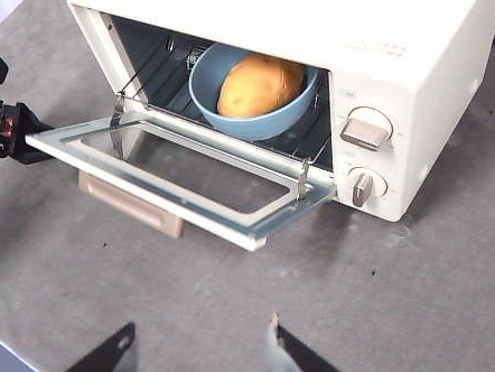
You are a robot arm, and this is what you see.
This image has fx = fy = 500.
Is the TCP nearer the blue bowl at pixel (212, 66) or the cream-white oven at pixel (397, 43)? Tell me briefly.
Should be the cream-white oven.
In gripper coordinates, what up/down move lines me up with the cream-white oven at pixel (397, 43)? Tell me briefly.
You'd move 7.1 cm up.
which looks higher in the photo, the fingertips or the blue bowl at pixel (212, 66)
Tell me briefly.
In the photo, the blue bowl at pixel (212, 66) appears higher than the fingertips.
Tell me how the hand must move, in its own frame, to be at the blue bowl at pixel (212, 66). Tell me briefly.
You'd move 1.0 cm right, 4.9 cm up and 42.3 cm forward.
